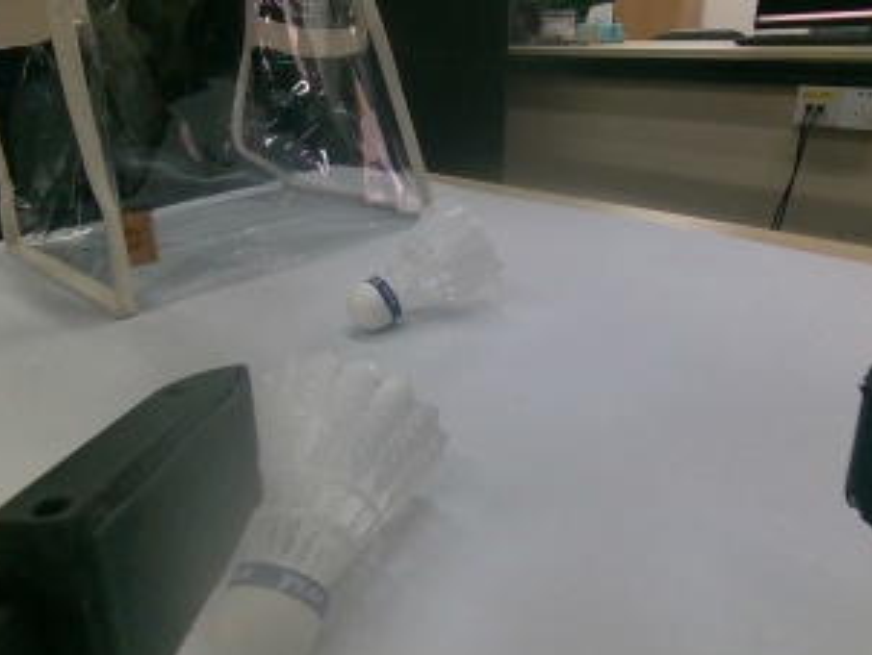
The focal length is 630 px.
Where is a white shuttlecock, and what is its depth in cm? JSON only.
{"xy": [359, 440], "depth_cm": 18.1}
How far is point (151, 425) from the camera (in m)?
0.07
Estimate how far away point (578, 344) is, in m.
0.31
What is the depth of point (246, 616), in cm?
15.0
